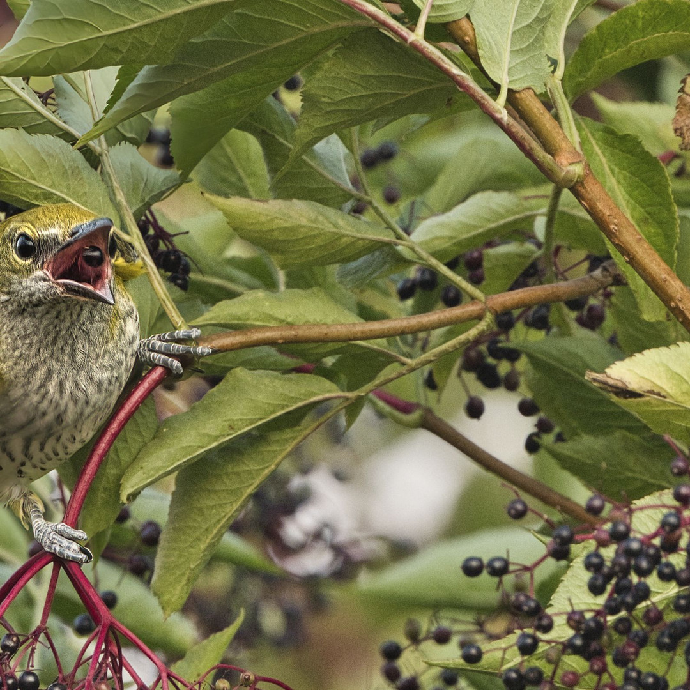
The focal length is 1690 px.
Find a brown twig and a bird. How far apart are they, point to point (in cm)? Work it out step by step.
Brown twig: at (417, 321), depth ≈ 52.0 cm
Bird: at (13, 360), depth ≈ 60.6 cm
Gap across the image ≈ 13.3 cm
Depth gap = 60.6 - 52.0 = 8.6 cm
Total distance = √(gap across the image² + depth gap²) = √(13.3² + 8.6²) = 15.8 cm
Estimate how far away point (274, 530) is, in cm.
95.0
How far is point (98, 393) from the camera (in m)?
0.580
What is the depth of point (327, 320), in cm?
53.0
